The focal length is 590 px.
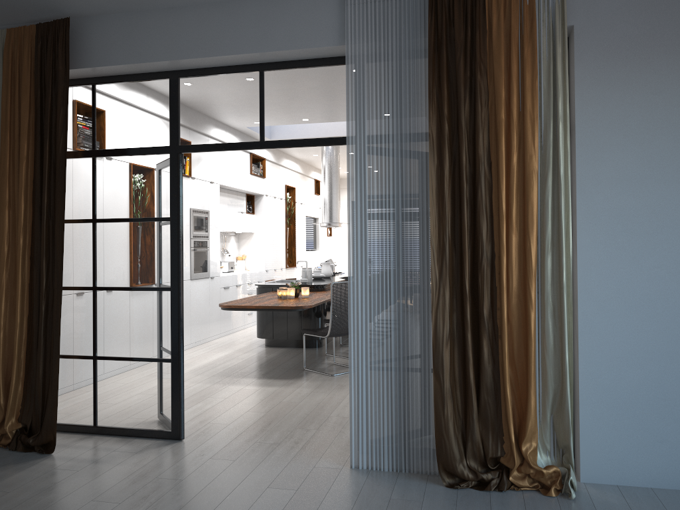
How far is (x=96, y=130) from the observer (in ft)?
14.7

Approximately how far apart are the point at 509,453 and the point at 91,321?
311 centimetres

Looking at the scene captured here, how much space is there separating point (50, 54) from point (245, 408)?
3.19m

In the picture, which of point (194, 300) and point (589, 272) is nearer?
point (589, 272)

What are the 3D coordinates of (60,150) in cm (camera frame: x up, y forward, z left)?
(63, 413, 196)

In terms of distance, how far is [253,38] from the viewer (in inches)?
156

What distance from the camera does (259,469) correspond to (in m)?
3.71

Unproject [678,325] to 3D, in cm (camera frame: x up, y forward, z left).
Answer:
(-49, 335, -193)

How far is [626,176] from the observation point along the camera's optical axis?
342cm

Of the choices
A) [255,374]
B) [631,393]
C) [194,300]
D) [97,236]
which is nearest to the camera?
[631,393]

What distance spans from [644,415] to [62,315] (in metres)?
4.07

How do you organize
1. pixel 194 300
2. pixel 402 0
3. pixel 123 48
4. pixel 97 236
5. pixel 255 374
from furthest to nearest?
pixel 194 300 → pixel 255 374 → pixel 97 236 → pixel 123 48 → pixel 402 0

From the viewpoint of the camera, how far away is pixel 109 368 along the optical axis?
174 inches

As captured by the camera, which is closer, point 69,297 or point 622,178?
point 622,178

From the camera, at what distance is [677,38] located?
3.37 metres

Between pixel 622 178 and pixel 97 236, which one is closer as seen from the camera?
pixel 622 178

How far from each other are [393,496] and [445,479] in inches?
13.7

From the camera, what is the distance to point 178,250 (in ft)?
14.0

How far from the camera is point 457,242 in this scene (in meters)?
3.52

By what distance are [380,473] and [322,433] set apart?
868mm

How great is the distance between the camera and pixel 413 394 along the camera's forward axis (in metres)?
3.66

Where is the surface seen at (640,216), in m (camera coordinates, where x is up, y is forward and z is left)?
(0.14, 3.40, -1.74)

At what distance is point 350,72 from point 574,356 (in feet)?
7.42
